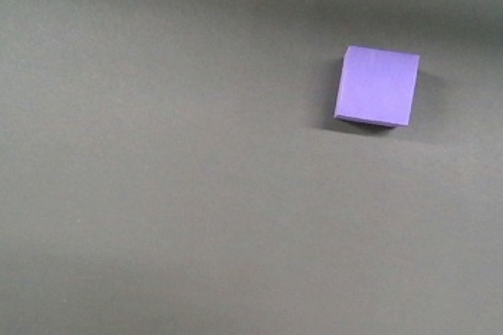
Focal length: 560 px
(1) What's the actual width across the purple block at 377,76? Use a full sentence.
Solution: The true width of the purple block at 377,76 is 6.2 centimetres.
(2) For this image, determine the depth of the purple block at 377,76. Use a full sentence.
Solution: The distance from the camera to the purple block at 377,76 is 47.7 centimetres.
